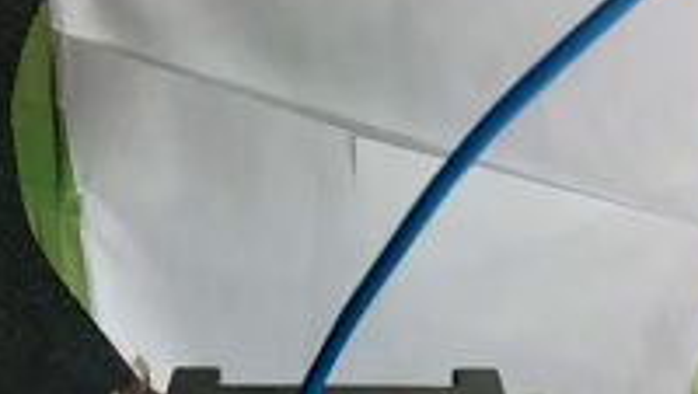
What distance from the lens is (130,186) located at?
0.63 meters

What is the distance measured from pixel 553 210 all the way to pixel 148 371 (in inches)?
12.41

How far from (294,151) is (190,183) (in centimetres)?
7.9

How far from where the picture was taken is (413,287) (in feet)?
1.84

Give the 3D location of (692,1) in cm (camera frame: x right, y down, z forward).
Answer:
(13.8, -7.8, 43.8)

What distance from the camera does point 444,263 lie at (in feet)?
1.78

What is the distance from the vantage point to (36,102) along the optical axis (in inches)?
25.05

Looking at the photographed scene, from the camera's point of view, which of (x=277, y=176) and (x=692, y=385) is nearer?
(x=692, y=385)

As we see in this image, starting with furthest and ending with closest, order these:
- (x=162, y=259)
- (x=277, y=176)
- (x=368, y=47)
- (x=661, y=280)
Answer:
(x=162, y=259) > (x=277, y=176) > (x=368, y=47) > (x=661, y=280)

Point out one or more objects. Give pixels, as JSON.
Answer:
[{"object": "blue cable", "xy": [500, 109]}]

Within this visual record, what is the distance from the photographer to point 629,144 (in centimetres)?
47.0

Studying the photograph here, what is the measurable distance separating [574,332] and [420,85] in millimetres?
144

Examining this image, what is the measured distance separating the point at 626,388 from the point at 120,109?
0.32 m

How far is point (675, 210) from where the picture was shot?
470 millimetres

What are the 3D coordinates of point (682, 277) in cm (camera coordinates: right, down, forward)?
(15.1, 3.7, 48.0)

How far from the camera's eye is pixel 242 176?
58.4 cm

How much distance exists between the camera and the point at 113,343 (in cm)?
69.5

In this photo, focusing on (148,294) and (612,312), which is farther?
(148,294)
